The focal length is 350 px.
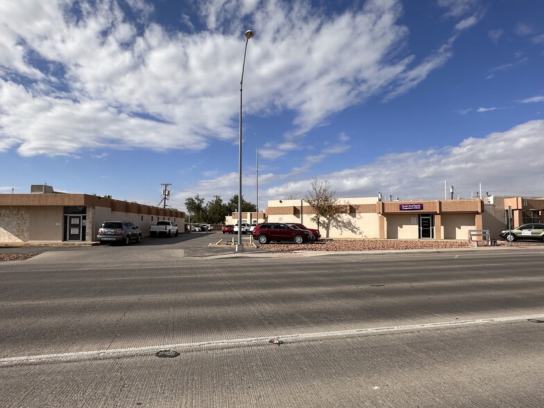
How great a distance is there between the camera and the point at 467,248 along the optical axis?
2470cm

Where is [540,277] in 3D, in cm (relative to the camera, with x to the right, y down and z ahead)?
(853, 234, 1112)

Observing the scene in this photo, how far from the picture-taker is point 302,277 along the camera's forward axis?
455 inches

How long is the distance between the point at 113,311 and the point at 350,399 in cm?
527

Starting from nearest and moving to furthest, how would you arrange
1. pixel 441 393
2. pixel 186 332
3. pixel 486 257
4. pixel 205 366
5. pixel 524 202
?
pixel 441 393 → pixel 205 366 → pixel 186 332 → pixel 486 257 → pixel 524 202

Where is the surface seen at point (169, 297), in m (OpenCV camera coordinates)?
(-2.41, 2.20, 8.27)

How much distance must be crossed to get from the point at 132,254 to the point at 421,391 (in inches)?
801

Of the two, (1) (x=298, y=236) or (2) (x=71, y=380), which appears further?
(1) (x=298, y=236)

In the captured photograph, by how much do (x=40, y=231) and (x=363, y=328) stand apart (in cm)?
3132

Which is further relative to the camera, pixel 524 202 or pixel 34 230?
pixel 524 202

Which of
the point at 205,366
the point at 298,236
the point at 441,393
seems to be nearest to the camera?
the point at 441,393

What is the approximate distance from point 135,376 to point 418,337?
12.8 feet

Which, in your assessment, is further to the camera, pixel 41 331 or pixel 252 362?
pixel 41 331

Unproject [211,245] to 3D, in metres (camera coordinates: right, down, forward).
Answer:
(-4.54, 3.17, 26.50)

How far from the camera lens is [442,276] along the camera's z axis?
11539mm

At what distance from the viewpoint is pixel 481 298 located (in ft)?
26.1

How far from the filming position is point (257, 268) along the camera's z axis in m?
14.4

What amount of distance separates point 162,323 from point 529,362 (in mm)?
5327

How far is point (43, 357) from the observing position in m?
4.51

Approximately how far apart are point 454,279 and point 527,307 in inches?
150

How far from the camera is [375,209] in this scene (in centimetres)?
3784

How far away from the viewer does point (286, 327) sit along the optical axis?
575 centimetres

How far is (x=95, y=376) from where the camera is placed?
12.9 ft
